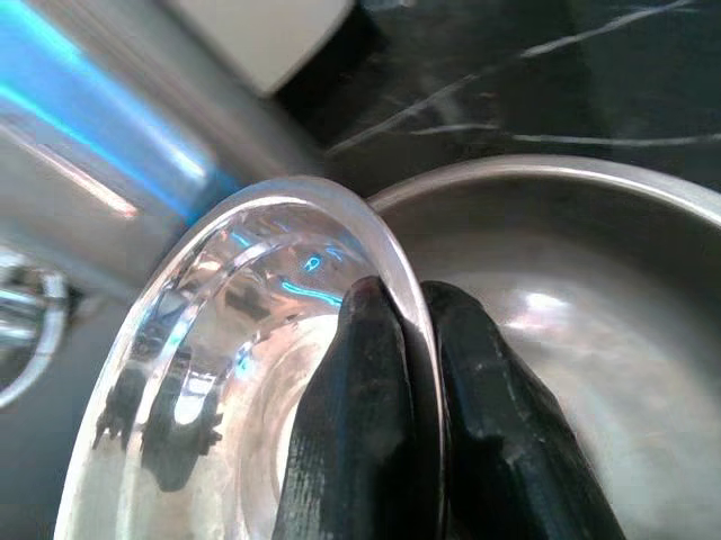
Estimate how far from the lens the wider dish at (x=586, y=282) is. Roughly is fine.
13 centimeters.
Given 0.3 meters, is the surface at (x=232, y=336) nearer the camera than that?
Yes.
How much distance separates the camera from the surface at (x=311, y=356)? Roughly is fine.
15 centimeters.
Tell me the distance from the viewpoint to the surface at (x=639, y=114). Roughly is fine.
16 centimeters.
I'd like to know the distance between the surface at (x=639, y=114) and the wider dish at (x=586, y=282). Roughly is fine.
8 centimeters.
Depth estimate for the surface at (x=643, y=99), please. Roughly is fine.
16 centimeters.
